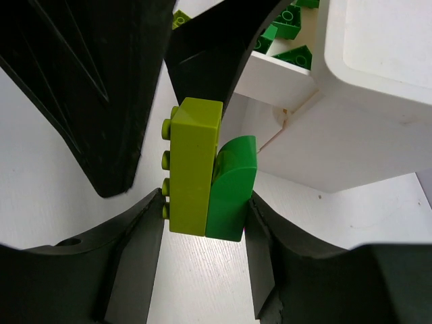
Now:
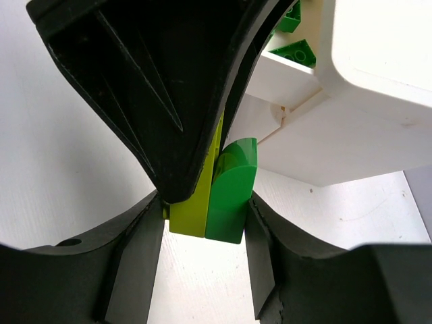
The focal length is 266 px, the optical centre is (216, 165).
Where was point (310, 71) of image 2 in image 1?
[306, 72]
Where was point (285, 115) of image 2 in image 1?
[286, 118]
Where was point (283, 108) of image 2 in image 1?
[285, 111]
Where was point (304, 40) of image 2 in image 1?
[304, 46]
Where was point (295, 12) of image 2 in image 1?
[296, 20]
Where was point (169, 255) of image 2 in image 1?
[176, 256]
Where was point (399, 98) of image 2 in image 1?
[392, 95]
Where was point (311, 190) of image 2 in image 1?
[320, 196]
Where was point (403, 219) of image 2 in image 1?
[419, 229]
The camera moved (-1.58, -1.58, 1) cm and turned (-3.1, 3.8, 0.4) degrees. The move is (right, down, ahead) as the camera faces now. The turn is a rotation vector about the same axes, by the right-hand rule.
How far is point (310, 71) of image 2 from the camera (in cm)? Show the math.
In image 1: (306, 72)
Lens distortion: small
Without the rotation = (306, 72) rotated by (3.1, -3.8, -0.4) degrees = (288, 57)
Parallax in x = 288 - 310 = -22 px
Pixels from centre = 288 - 216 = 72 px
Depth = (focal length × move right - pixels from centre × move ahead) / parallax = (266 × (-1.58) - 72 × 1) / (-22) = (-420.28 - 72) / (-22) = -492.28 / (-22) = 22.4 cm
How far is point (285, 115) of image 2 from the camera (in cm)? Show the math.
In image 1: (286, 118)
Lens distortion: small
Without the rotation = (286, 118) rotated by (3.1, -3.8, -0.4) degrees = (268, 103)
Parallax in x = 268 - 285 = -17 px
Pixels from centre = 268 - 216 = 52 px
Depth = (focal length × move right - pixels from centre × move ahead) / parallax = (266 × (-1.58) - 52 × 1) / (-17) = (-420.28 - 52) / (-17) = -472.28 / (-17) = 27.8 cm
